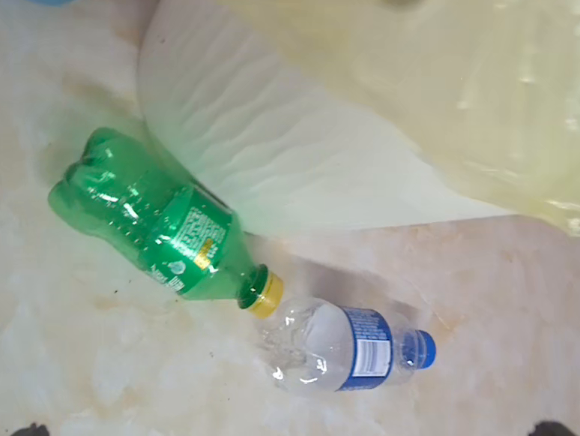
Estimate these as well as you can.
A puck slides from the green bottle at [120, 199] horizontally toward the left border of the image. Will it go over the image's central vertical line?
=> no
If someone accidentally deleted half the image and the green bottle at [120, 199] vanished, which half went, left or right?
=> left
